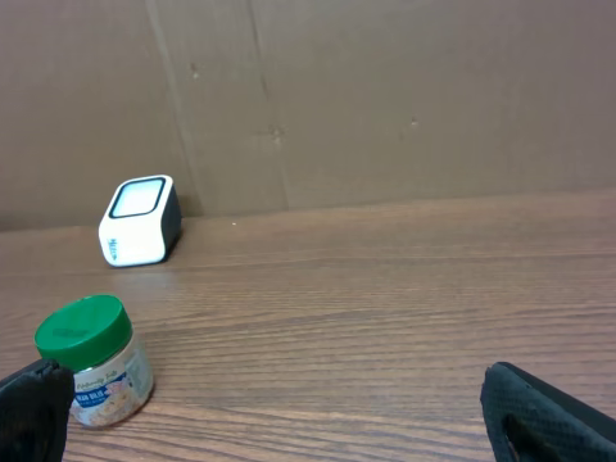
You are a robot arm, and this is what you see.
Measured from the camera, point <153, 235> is 54 centimetres away.
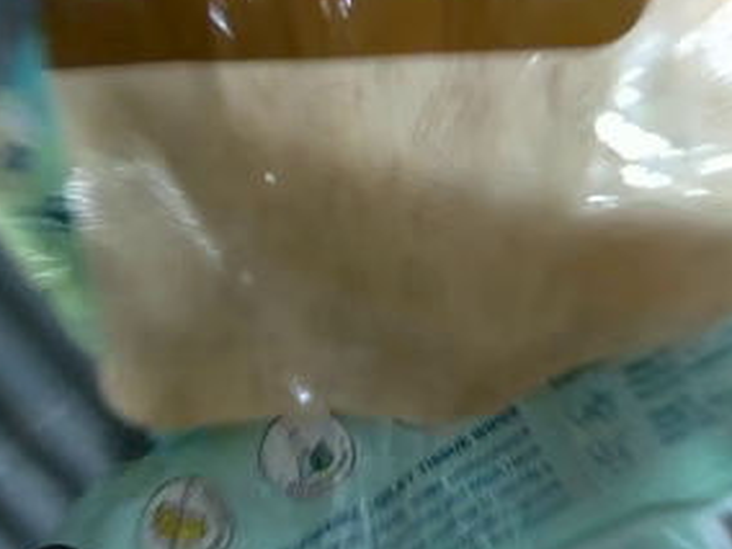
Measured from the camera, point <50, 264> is 11 centimetres away.
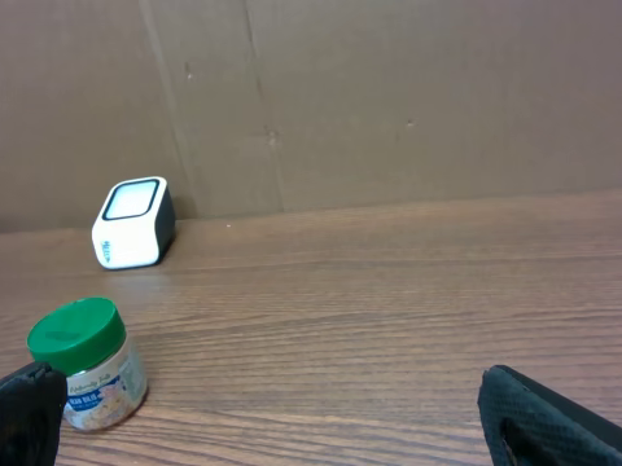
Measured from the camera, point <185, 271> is 53 centimetres away.
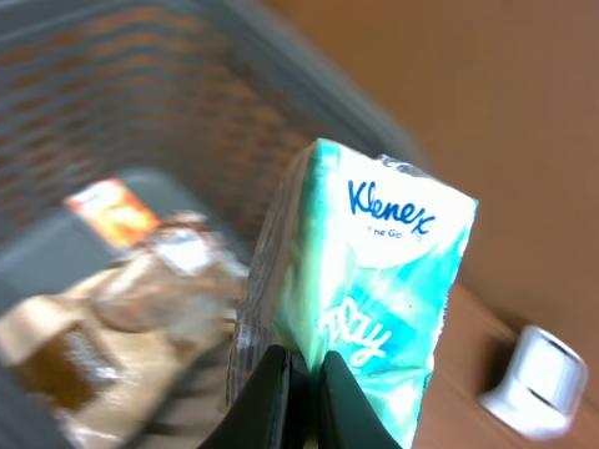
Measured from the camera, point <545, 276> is 59 centimetres away.
